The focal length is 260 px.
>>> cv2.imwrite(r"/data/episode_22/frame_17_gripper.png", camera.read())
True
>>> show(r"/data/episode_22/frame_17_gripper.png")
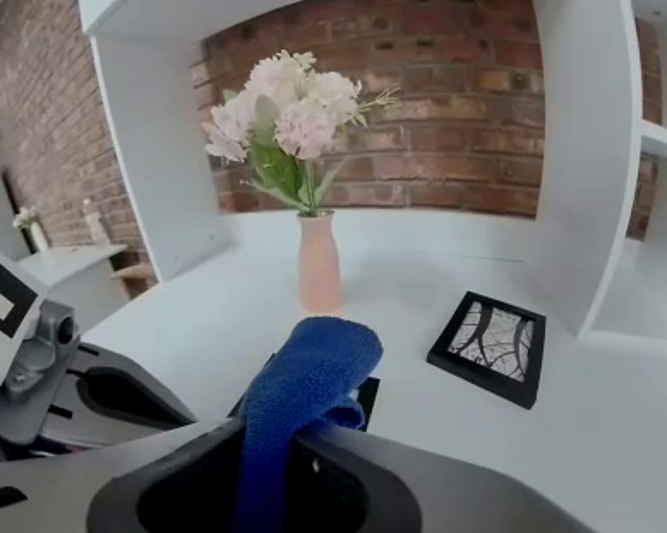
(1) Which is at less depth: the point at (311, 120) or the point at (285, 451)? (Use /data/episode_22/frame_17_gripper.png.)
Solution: point at (285, 451)
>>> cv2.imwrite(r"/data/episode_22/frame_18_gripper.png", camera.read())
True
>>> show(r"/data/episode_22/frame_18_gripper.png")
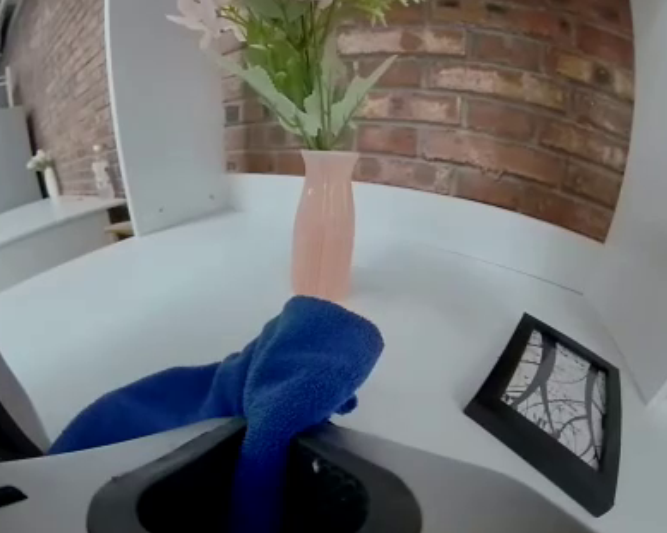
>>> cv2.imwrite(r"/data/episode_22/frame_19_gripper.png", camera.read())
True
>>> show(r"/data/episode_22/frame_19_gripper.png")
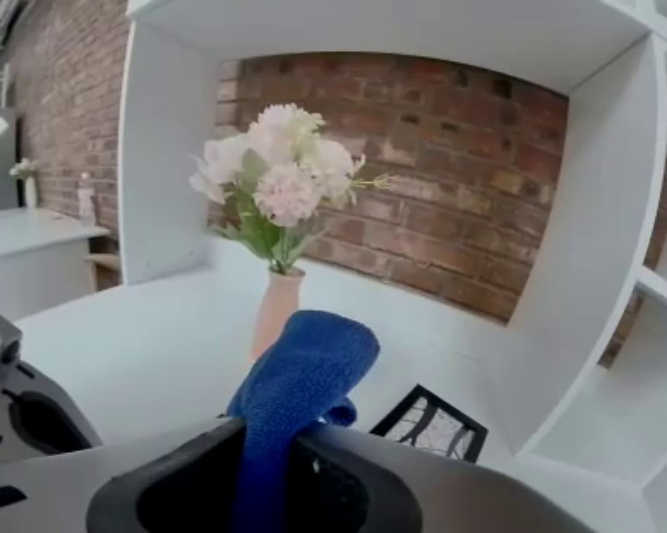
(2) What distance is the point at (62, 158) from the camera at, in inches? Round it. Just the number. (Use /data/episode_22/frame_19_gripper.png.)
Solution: 33
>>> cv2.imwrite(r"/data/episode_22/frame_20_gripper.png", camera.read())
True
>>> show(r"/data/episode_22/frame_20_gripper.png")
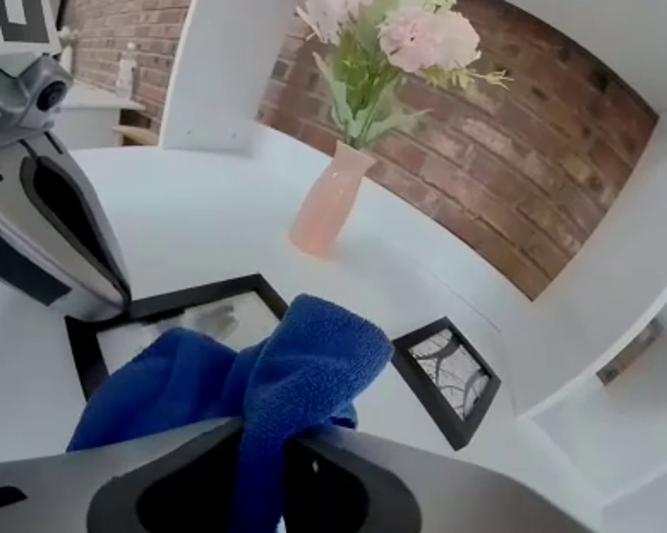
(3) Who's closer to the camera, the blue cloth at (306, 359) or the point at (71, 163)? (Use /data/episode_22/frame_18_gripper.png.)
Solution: blue cloth at (306, 359)
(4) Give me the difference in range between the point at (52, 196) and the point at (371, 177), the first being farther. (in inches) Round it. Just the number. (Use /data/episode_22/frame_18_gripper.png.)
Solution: 22
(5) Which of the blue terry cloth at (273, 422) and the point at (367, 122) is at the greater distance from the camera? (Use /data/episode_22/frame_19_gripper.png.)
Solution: point at (367, 122)
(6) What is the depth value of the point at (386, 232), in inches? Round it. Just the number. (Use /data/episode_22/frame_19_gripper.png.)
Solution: 22
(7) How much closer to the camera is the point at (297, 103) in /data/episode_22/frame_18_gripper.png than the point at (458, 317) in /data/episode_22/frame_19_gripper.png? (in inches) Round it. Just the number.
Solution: 13
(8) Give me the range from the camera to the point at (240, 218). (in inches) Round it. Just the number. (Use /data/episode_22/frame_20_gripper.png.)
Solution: 12
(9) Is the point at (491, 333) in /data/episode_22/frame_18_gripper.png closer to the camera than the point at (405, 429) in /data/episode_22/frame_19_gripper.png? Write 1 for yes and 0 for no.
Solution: 1
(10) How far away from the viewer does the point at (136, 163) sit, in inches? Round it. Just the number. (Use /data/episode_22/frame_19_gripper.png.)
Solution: 14
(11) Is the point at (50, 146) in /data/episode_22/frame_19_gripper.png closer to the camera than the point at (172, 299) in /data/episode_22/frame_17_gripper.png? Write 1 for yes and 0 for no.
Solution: 0
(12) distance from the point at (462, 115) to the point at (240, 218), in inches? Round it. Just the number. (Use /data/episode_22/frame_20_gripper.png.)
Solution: 19
